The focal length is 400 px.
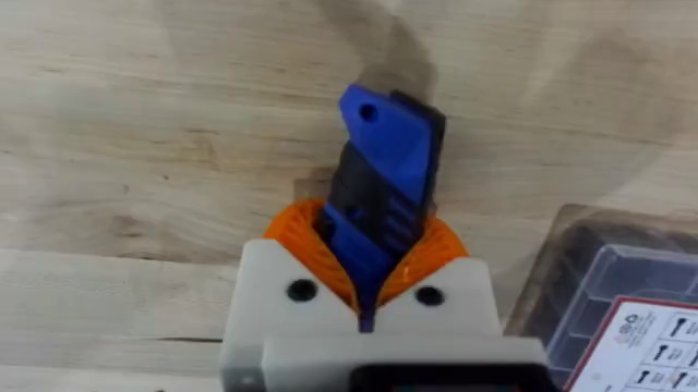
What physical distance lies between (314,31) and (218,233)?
0.112 metres

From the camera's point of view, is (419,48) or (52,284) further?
(52,284)

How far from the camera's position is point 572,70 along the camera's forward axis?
0.574 ft

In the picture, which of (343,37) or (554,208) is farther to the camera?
(554,208)

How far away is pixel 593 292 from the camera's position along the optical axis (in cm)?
19.3

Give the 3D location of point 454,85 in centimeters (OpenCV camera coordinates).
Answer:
(4.5, -4.7, 17.7)

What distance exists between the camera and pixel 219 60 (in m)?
0.171

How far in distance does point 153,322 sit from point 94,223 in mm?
69

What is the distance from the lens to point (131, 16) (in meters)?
0.163

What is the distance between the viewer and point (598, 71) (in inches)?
6.90

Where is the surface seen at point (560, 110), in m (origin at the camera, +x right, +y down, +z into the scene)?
(0.095, -0.037, 0.183)

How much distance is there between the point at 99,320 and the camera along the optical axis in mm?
232

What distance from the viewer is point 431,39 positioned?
0.169m

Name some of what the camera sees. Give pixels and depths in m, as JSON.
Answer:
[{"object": "printed label", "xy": [622, 316], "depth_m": 0.193}]

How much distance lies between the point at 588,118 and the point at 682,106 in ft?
0.140

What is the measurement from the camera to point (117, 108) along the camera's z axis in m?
0.179

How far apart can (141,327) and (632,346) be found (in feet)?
0.875

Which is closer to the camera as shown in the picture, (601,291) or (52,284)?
(601,291)
